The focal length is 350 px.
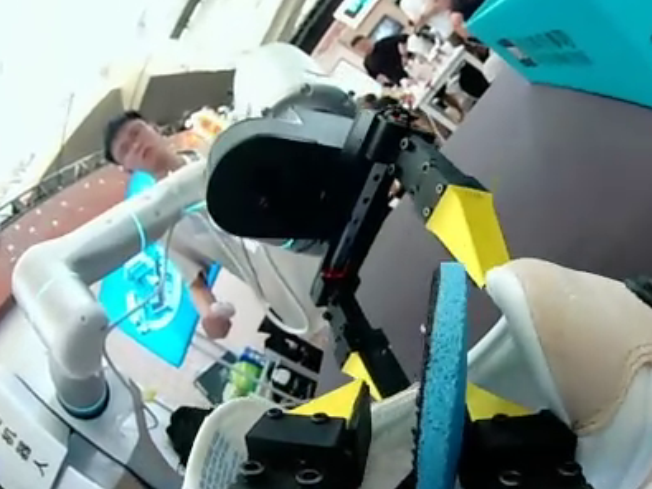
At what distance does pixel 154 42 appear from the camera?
440.3 centimetres

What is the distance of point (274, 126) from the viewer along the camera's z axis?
182mm

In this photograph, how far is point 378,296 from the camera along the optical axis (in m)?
0.577

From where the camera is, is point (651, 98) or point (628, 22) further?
point (651, 98)

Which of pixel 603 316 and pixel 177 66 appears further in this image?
pixel 177 66

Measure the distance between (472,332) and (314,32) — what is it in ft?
23.778

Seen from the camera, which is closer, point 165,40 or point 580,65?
point 580,65

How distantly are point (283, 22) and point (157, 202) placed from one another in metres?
6.717

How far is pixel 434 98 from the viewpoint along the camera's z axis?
7.478ft

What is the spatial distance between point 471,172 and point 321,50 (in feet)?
22.693

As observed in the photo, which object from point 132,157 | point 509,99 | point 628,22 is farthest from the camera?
point 132,157

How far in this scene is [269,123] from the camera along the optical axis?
18.4 cm

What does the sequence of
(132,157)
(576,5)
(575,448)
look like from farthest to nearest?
(132,157)
(576,5)
(575,448)

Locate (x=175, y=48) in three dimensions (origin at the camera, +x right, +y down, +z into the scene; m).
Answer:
(-2.741, -3.204, 4.828)

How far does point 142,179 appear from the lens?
1.574m

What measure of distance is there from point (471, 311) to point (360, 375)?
6.29 inches

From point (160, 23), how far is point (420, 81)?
179.20 inches

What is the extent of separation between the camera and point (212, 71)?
5.519 metres

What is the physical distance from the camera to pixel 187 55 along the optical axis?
16.531 ft

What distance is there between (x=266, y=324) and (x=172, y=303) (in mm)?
700

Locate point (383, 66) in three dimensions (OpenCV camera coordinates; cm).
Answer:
(50.3, -182.1, 320.7)

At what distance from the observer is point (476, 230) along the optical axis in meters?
0.112

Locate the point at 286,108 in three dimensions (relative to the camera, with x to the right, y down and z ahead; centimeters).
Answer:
(-3.3, -9.8, 24.1)
